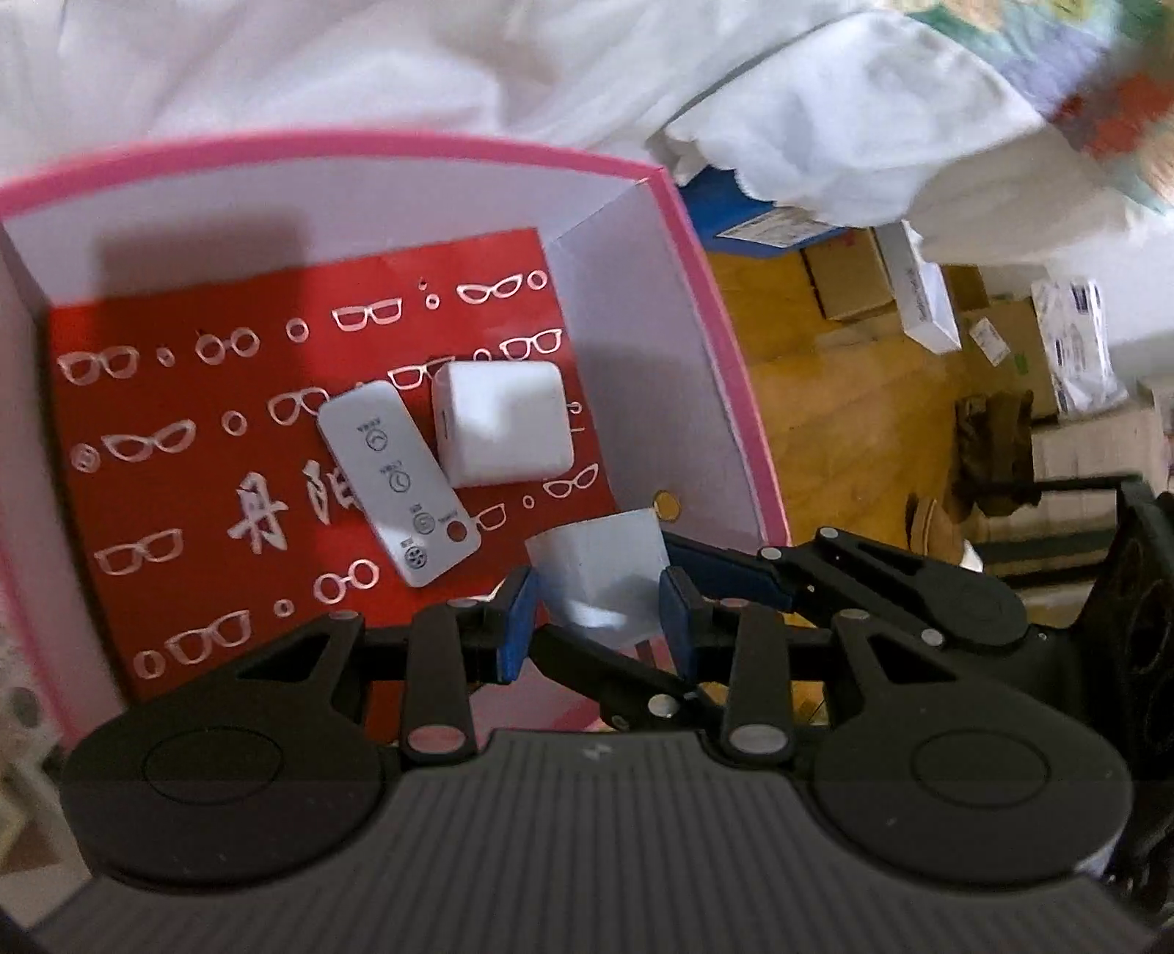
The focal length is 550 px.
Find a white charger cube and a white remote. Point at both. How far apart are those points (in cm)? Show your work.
White charger cube: pixel (503, 425), depth: about 23.9 cm
White remote: pixel (413, 511), depth: about 21.5 cm
Offset in the image plane: about 4.9 cm
Depth offset = 23.9 - 21.5 = 2.4 cm
Total distance = sqrt(offset in the image plane^2 + depth offset^2) = sqrt(4.9^2 + 2.4^2) = 5.5 cm
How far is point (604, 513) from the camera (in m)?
0.288
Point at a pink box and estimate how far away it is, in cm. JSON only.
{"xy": [165, 216], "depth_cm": 11.9}
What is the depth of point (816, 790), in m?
0.050
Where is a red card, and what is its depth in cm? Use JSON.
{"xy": [221, 531], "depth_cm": 16.2}
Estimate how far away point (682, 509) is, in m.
0.298
